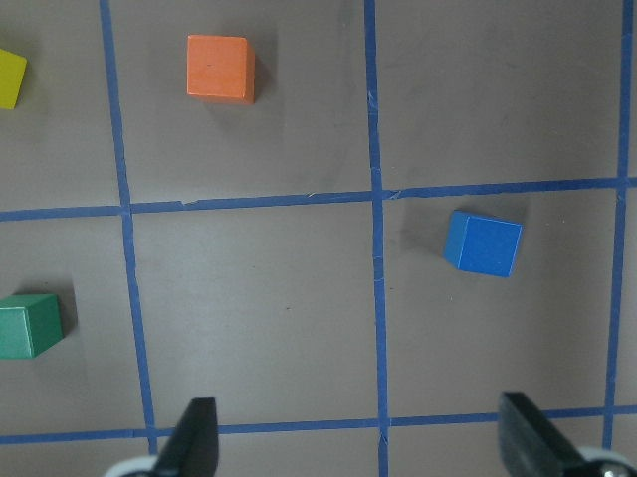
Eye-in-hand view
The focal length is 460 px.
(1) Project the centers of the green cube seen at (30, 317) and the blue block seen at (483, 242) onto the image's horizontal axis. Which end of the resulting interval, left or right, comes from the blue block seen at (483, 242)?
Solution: right
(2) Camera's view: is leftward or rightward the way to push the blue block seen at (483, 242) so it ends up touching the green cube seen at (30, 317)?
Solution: leftward
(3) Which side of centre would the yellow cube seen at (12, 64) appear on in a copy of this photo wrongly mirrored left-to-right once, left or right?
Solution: right
